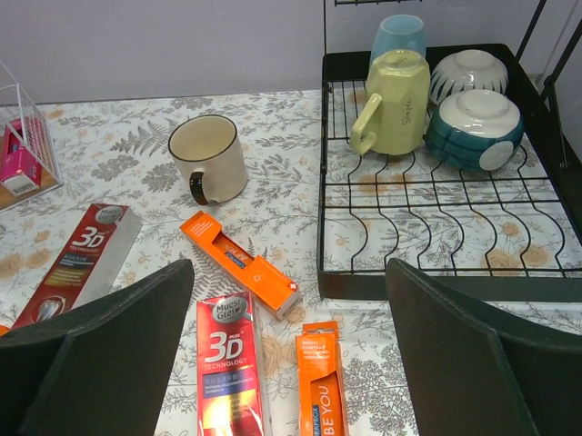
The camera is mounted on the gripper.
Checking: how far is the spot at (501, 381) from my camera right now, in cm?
6.7
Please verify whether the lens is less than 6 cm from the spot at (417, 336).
nope
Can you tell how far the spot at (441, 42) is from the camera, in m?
0.567
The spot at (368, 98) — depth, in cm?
44.3
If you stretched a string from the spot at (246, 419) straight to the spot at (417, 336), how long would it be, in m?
0.233
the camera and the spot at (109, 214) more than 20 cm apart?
yep
